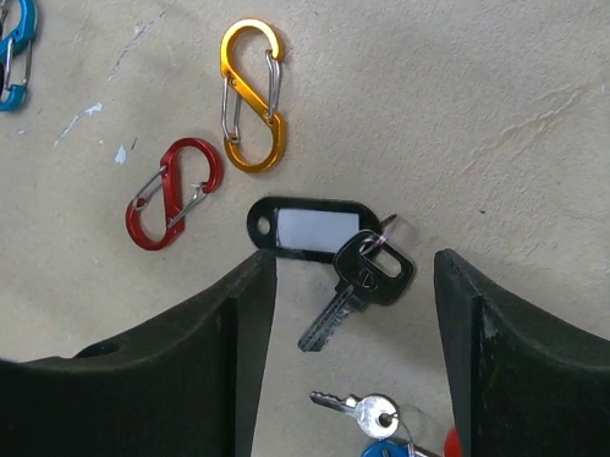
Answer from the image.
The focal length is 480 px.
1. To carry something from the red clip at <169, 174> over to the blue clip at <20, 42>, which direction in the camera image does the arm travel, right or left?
left
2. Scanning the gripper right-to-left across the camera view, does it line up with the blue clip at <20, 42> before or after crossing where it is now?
after
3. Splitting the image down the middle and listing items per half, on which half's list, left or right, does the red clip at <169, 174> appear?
left
